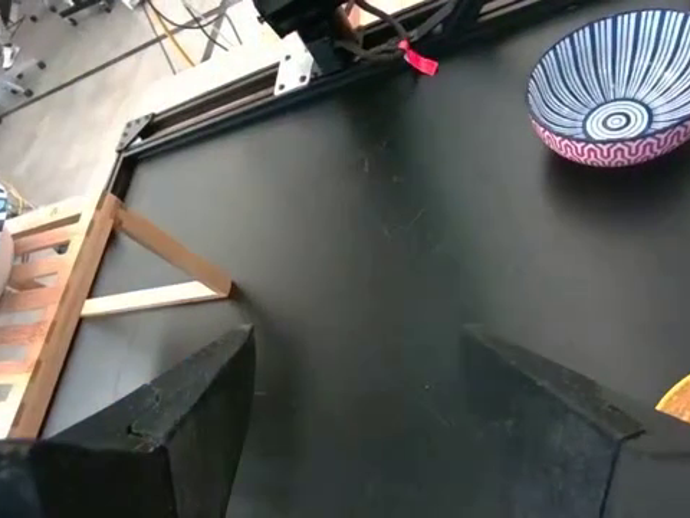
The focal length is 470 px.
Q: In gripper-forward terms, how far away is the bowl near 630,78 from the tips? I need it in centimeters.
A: About 28.8 cm
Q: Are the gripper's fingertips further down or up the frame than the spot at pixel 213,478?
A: Up
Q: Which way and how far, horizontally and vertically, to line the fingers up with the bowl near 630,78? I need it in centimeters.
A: Right 23.2 cm, then up 6.8 cm
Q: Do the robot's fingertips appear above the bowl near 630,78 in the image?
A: No
